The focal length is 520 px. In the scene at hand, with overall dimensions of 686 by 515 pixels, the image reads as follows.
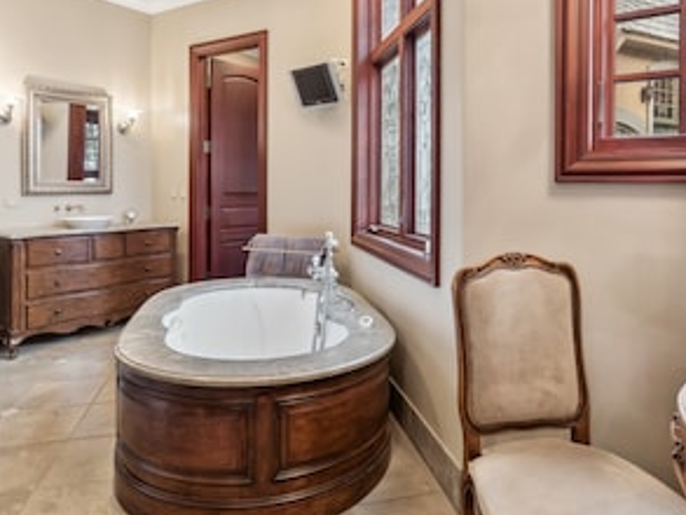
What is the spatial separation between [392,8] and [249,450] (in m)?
2.50

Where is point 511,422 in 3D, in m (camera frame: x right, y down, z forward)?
(0.52, 0.49, 1.68)

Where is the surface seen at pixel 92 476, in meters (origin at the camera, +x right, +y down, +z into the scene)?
(-1.08, 0.92, 2.43)

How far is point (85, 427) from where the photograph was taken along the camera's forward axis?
2883 mm

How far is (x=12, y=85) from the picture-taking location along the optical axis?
4046mm

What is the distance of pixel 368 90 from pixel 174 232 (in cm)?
240

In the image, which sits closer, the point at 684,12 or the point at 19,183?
the point at 684,12

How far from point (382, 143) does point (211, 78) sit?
2.24 meters

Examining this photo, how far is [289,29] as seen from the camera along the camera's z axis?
415cm

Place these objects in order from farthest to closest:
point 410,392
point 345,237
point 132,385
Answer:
point 345,237
point 410,392
point 132,385

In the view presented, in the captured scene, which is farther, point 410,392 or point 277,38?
point 277,38

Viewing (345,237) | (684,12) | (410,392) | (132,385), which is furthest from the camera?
(345,237)

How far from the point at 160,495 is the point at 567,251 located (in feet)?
5.62

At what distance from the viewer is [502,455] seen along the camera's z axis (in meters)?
1.61

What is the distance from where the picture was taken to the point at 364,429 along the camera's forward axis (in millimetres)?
2260

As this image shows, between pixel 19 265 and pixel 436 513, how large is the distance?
327cm

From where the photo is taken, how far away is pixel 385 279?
9.97ft

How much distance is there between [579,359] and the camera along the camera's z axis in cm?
167

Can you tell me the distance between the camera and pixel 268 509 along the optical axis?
2040 millimetres

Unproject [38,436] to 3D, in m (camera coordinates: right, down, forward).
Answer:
(-1.51, 0.86, 2.77)

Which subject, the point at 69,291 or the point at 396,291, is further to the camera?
the point at 69,291

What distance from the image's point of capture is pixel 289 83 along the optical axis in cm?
421

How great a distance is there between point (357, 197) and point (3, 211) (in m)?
2.80
